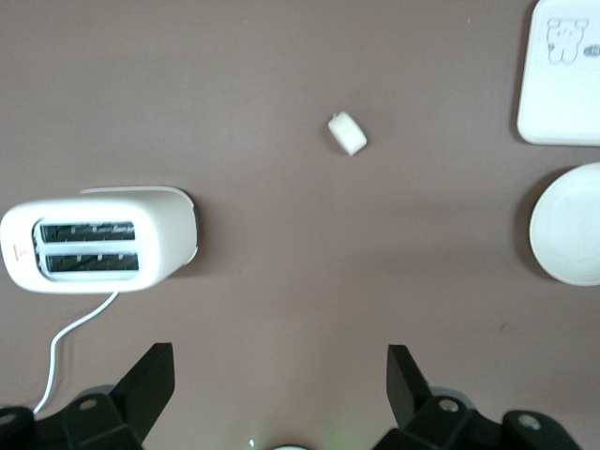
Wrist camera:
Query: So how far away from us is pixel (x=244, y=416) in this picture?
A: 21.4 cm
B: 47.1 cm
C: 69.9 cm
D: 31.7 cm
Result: C: 69.9 cm
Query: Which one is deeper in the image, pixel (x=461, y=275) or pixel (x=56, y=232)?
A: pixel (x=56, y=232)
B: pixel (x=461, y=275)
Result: B: pixel (x=461, y=275)
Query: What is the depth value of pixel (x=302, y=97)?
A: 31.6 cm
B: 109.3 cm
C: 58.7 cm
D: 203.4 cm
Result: C: 58.7 cm
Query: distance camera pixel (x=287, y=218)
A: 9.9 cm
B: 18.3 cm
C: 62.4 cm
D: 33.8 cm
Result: C: 62.4 cm
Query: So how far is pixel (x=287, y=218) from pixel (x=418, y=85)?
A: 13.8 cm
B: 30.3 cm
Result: B: 30.3 cm
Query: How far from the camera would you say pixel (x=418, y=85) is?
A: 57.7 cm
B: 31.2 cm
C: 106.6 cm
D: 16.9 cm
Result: A: 57.7 cm
